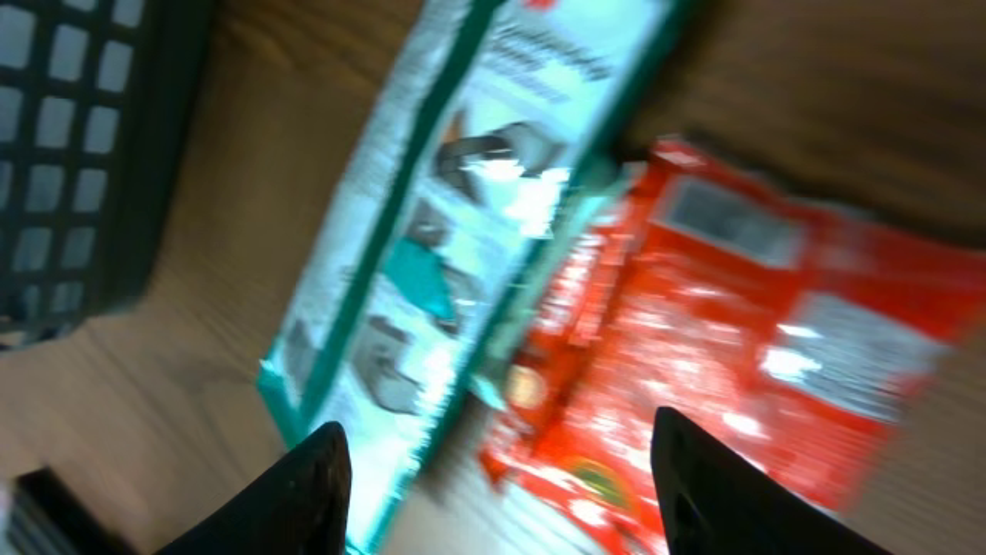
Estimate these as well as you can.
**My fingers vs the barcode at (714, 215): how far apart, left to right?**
Right by 7.4cm.

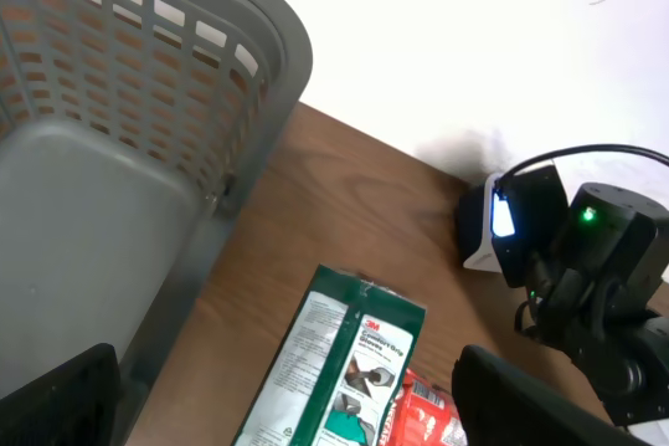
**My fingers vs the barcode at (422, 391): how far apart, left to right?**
Right by 15.8cm.

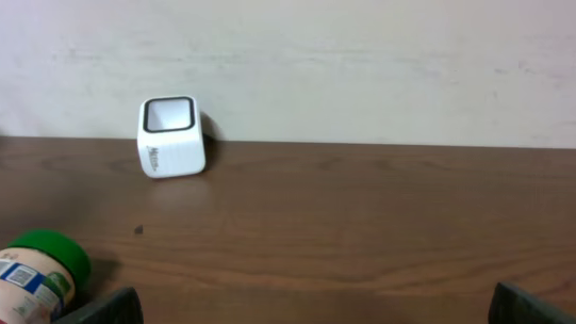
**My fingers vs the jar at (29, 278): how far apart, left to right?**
Left by 20.4cm.

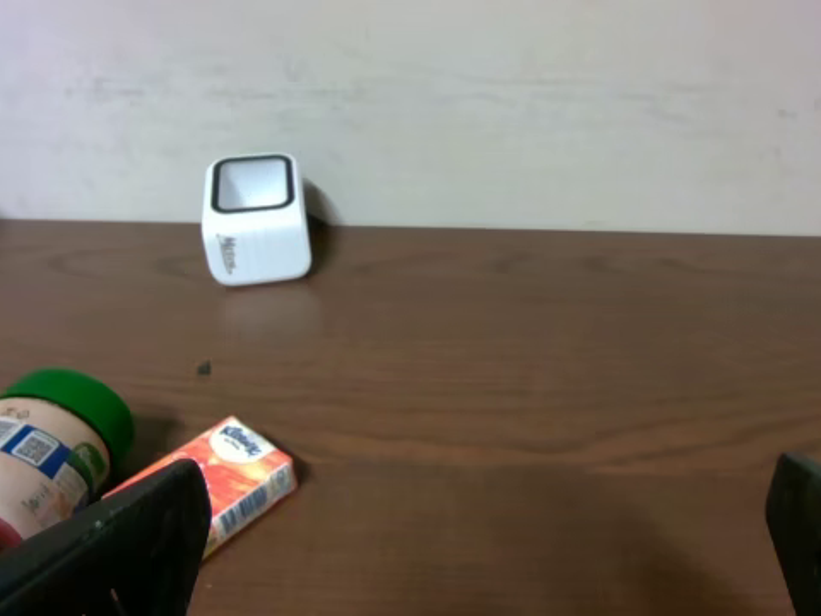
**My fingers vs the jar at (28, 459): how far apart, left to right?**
Left by 19.9cm.

